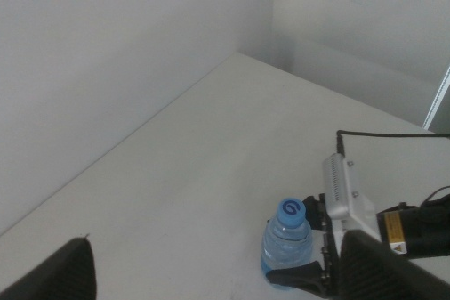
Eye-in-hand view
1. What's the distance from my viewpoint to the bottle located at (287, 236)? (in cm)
48.2 centimetres
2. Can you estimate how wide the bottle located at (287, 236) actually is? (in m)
0.059 metres
